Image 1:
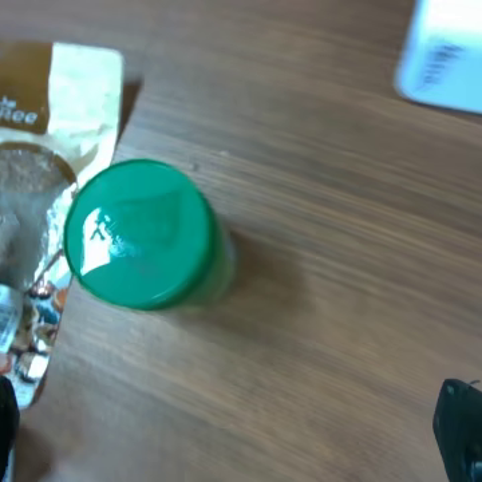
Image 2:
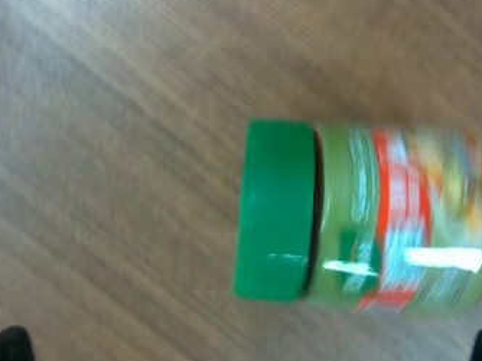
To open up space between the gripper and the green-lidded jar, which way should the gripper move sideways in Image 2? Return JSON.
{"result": "left"}

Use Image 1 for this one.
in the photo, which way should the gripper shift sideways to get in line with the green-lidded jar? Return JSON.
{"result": "left"}

